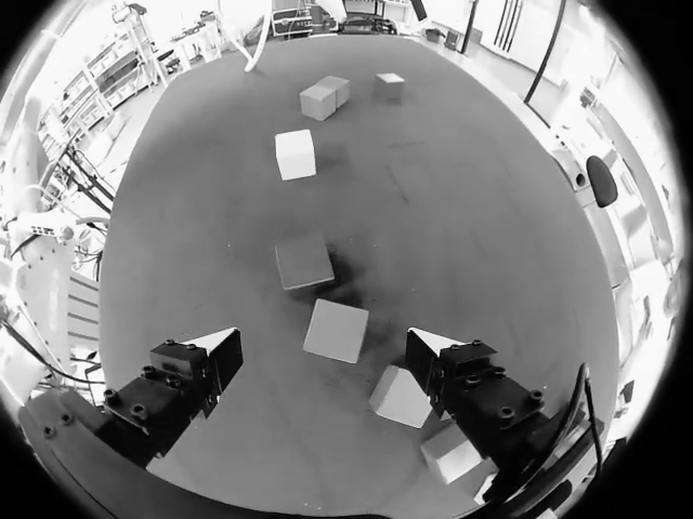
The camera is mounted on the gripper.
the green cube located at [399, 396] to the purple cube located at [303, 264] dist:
0.092 m
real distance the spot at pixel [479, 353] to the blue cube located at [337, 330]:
0.073 m
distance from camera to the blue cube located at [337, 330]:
0.116 m
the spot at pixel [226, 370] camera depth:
0.081 m
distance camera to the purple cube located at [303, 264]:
0.131 m
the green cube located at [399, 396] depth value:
0.101 m
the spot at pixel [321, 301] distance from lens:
0.122 m
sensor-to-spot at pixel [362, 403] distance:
0.125 m
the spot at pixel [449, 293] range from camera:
0.153 m
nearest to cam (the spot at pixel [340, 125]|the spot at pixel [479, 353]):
the spot at pixel [479, 353]
